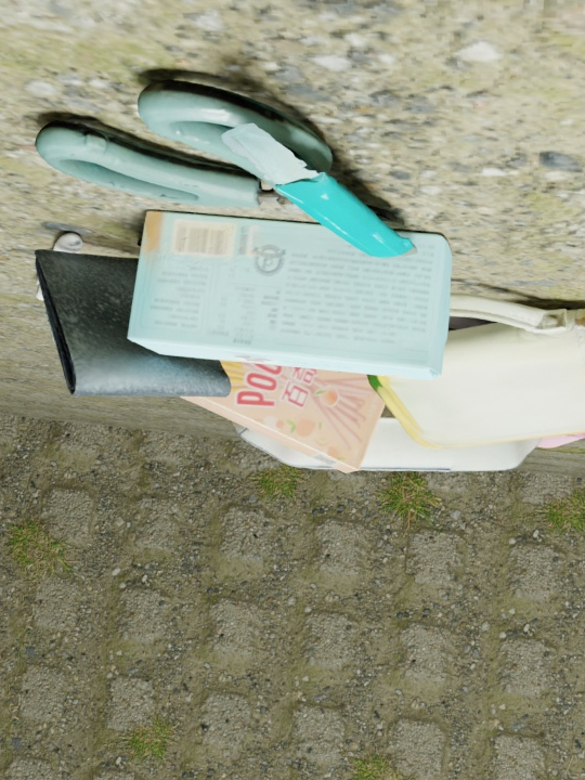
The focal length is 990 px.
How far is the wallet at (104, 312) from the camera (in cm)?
61.2
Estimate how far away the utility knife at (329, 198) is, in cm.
42.6
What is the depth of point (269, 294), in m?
0.534
